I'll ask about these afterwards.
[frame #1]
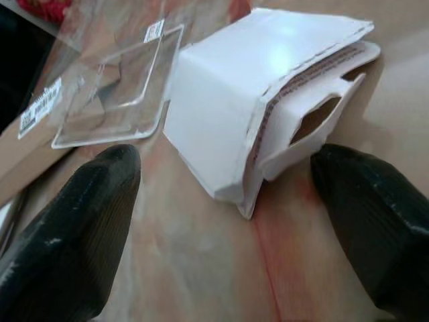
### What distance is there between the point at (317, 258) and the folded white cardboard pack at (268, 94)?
2.4in.

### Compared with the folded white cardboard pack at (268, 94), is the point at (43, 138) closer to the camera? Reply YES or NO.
NO.

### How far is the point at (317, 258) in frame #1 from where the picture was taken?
3.7in.

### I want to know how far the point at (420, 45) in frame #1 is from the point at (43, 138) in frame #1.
15.0in.

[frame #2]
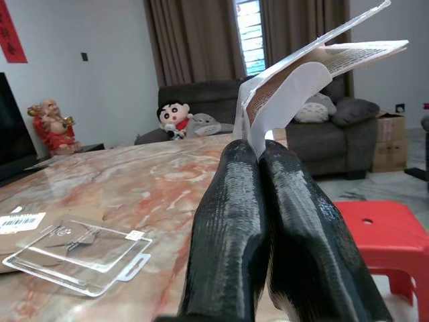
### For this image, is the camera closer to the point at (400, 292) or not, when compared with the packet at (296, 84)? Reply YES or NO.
NO.

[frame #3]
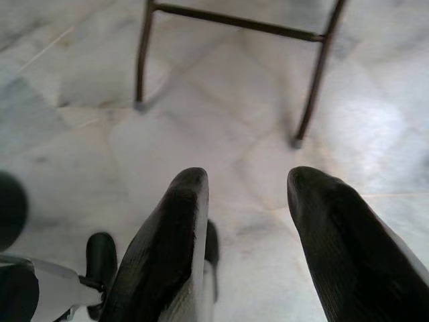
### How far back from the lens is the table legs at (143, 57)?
26.2in.

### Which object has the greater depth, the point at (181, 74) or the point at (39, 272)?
The point at (181, 74).

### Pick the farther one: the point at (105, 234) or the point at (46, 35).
The point at (46, 35).

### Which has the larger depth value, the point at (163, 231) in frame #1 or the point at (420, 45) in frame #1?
The point at (163, 231) in frame #1.

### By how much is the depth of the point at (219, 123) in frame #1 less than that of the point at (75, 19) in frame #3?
27.9in.

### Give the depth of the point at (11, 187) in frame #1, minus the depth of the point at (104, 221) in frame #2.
-5.2in.

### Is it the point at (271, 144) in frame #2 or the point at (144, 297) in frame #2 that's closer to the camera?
The point at (271, 144) in frame #2.

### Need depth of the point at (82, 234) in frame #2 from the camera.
17.3in.

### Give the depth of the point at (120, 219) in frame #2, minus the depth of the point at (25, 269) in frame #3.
6.8in.

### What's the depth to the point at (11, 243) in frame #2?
16.5in.

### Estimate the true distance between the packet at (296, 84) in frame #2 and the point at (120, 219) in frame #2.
18.3in.

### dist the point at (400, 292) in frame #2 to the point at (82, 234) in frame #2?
43.6in.

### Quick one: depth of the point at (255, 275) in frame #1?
4.3in.

